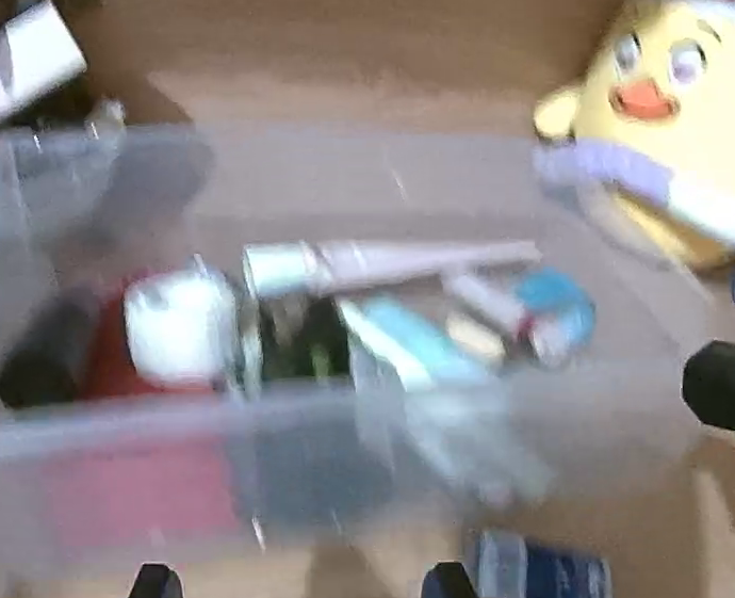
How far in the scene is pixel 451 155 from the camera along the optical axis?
30.0 centimetres

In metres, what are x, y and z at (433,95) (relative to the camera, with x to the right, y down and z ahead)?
(0.044, -0.135, 0.419)

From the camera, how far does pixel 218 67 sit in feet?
1.174

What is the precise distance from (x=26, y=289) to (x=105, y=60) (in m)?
0.159

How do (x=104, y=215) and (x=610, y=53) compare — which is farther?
(x=610, y=53)

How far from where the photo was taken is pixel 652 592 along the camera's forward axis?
0.202 metres

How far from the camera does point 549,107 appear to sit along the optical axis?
43.9 centimetres

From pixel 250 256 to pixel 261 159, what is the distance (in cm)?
4.2

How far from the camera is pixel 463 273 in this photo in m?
0.305

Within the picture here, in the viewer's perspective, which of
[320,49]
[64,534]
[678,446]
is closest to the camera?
[64,534]

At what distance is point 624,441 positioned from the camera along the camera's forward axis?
0.675ft

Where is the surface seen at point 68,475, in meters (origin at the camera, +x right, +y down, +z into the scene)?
(-0.068, 0.039, 0.134)

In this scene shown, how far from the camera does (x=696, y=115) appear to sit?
32.8 centimetres

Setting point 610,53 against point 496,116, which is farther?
point 496,116

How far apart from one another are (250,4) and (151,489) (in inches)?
11.38

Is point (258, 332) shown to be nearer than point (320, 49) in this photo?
Yes

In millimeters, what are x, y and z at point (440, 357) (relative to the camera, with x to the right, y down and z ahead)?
(28, 22, 252)

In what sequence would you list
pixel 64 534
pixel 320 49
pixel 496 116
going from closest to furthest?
pixel 64 534 → pixel 320 49 → pixel 496 116

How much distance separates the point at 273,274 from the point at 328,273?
24mm

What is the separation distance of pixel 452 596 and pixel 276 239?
220mm

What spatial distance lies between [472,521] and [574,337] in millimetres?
108

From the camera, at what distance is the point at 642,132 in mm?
347

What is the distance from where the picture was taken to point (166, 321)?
0.678 feet
